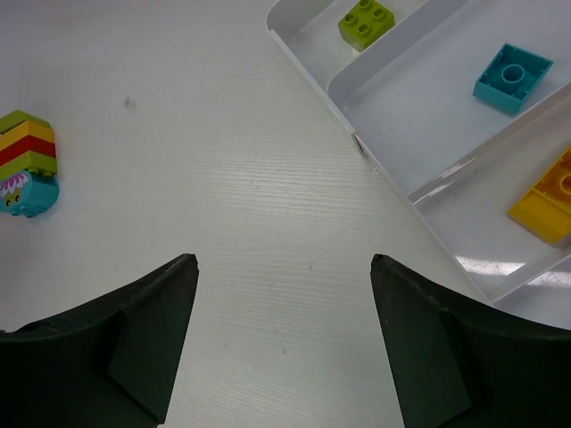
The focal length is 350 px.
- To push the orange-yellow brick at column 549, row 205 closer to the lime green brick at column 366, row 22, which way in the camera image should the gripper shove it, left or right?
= left
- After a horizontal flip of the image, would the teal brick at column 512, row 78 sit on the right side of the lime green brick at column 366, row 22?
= no
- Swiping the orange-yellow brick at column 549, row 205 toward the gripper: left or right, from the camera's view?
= left
